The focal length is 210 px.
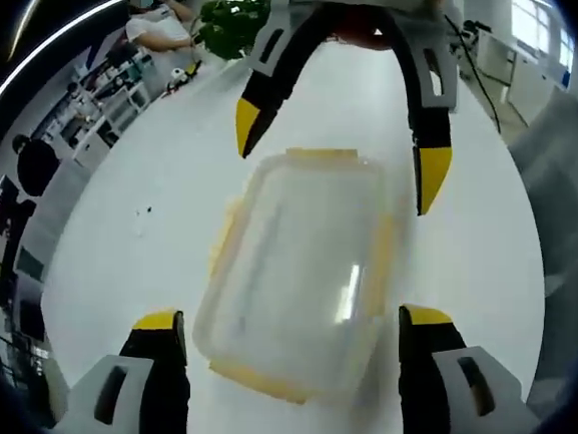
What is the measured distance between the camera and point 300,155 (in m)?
0.277

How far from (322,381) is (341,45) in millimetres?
849

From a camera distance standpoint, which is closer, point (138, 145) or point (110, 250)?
point (110, 250)

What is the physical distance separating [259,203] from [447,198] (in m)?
0.223

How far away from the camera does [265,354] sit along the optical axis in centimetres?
16.2

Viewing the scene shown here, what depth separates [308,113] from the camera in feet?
1.086

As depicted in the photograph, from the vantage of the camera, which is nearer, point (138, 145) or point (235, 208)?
point (235, 208)

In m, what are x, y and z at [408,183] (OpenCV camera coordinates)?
(0.138, -0.038, 0.216)

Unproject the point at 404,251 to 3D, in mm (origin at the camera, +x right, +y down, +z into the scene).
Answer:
(111, 33, 181)

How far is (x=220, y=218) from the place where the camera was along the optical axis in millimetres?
256

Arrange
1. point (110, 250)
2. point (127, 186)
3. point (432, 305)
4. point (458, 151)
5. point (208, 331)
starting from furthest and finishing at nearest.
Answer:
1. point (127, 186)
2. point (110, 250)
3. point (458, 151)
4. point (208, 331)
5. point (432, 305)

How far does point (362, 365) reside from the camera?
139 millimetres

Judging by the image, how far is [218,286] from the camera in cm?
20.9

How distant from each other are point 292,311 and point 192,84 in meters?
0.871

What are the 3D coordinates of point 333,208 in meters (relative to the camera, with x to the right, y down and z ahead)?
(0.047, -0.009, 0.224)

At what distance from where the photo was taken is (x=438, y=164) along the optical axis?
0.323ft

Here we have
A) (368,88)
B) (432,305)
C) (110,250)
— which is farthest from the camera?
(368,88)

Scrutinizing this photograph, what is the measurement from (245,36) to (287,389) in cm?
71.2

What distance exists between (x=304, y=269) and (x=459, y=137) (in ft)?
0.986

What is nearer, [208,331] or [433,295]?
[433,295]

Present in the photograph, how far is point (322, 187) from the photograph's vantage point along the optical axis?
0.795ft

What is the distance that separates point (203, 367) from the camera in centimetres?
16.4

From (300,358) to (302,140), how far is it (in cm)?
27.2
